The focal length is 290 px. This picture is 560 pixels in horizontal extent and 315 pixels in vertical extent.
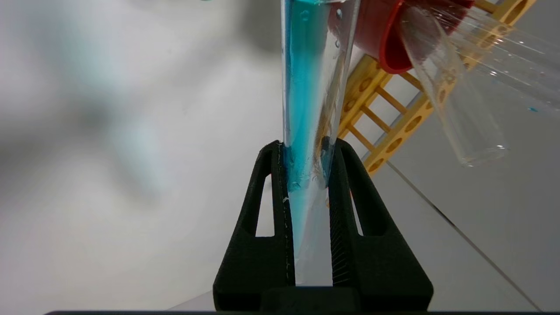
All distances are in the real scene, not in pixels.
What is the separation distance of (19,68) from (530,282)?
57.2 cm

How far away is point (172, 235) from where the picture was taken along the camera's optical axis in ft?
1.166

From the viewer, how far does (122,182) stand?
0.785 ft

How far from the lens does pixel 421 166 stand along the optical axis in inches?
18.82

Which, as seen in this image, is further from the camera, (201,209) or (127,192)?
(201,209)

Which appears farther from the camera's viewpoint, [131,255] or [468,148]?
[131,255]

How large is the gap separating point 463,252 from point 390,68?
39.1cm

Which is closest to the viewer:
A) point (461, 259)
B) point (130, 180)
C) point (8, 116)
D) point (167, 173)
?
point (8, 116)

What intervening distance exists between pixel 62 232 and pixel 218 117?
0.536ft

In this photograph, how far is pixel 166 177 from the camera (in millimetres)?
269

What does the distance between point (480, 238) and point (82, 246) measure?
0.512 m

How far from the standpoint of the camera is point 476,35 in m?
0.169

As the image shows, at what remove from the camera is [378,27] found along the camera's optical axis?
15.1cm

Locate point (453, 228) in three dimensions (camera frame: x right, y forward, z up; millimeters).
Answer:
(271, 447, -106)

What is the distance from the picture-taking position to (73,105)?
169 mm

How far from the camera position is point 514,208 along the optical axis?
394 millimetres

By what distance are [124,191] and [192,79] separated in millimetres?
120

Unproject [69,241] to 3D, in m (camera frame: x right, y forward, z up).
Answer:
(-0.189, 0.250, -0.071)

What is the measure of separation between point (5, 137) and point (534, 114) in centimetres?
54.0

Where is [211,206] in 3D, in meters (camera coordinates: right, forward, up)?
(-0.089, 0.361, -0.057)

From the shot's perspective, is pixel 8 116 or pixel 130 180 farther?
pixel 130 180

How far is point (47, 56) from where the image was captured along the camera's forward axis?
14.4 cm

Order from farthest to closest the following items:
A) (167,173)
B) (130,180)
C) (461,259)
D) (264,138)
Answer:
(461,259) → (264,138) → (167,173) → (130,180)
